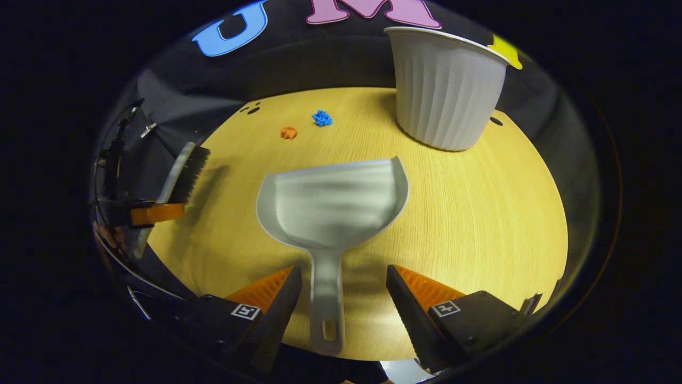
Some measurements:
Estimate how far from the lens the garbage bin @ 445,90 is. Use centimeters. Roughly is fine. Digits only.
16
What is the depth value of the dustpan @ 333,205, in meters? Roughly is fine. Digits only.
0.22
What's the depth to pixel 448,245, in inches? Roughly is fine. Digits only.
7
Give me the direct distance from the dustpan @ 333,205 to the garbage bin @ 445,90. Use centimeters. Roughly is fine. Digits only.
24
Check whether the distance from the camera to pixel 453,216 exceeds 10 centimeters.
yes
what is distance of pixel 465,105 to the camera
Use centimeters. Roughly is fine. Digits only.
16
